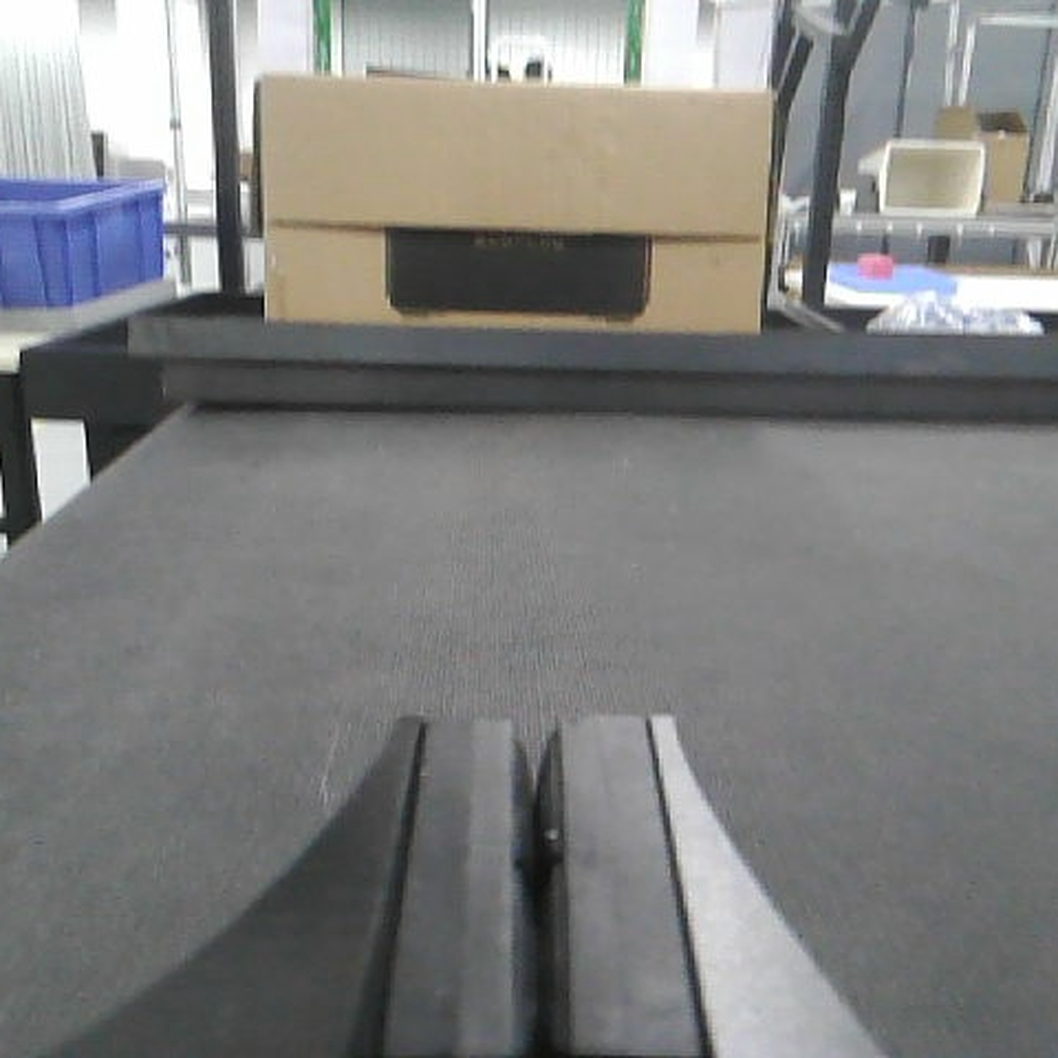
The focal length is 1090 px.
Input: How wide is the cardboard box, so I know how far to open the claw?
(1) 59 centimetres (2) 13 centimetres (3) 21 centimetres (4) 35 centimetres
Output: 3
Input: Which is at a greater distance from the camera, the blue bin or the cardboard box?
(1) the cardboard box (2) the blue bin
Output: 2
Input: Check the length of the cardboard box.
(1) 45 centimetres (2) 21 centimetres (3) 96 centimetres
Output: 1
